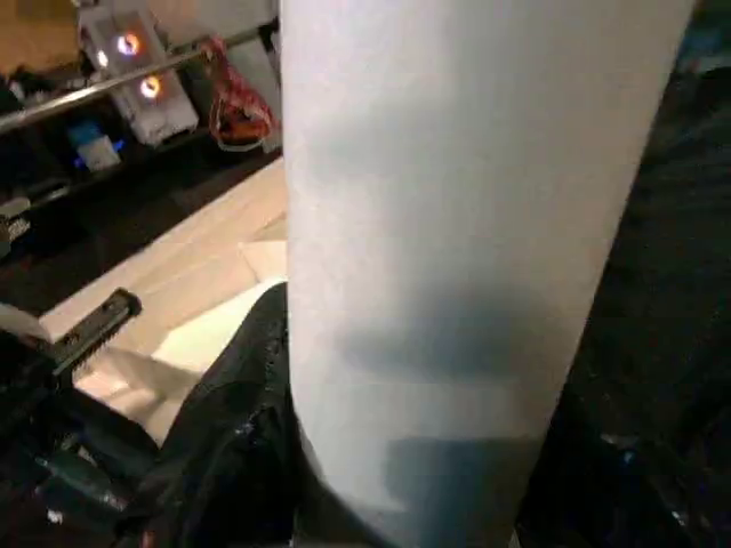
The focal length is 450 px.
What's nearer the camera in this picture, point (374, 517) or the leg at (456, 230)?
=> leg at (456, 230)
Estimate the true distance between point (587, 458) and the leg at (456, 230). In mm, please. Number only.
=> 43
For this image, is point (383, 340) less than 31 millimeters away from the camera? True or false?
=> false
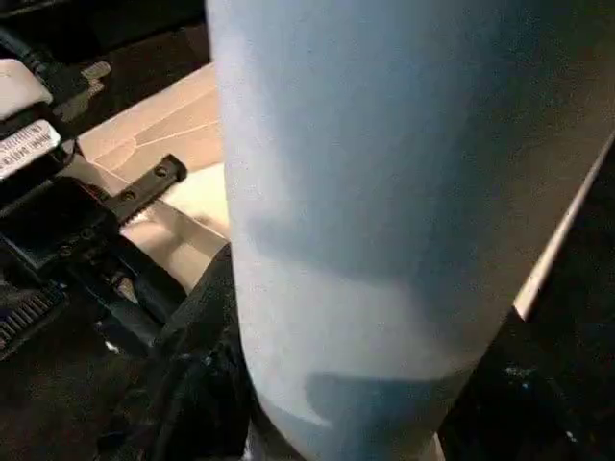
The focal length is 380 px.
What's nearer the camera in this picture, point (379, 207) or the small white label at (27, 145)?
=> point (379, 207)
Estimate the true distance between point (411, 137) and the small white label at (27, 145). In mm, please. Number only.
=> 159
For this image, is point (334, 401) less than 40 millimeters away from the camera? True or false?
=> false
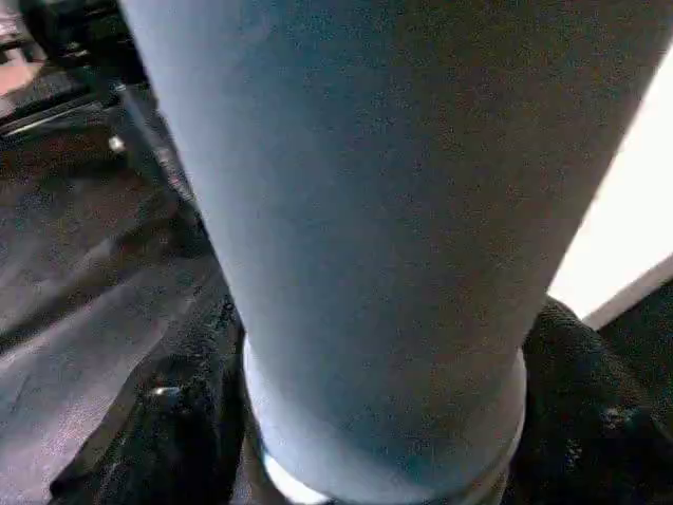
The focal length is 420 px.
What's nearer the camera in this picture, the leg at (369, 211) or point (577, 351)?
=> leg at (369, 211)
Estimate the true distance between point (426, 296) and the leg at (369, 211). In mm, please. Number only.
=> 13
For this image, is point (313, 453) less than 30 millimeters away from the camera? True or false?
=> false
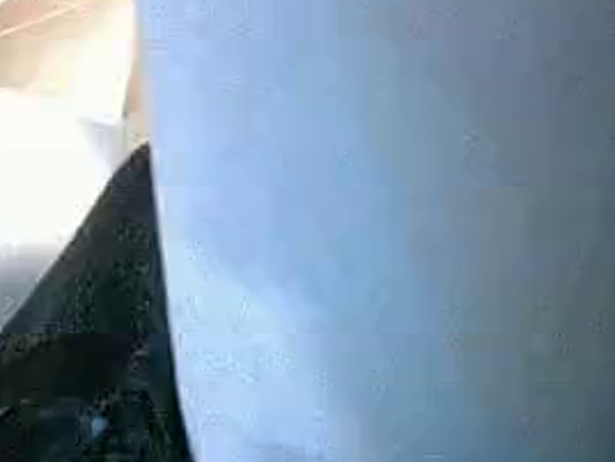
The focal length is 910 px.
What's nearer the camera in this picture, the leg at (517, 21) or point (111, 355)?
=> leg at (517, 21)
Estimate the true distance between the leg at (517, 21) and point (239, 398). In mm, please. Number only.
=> 36
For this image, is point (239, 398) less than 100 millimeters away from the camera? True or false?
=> true
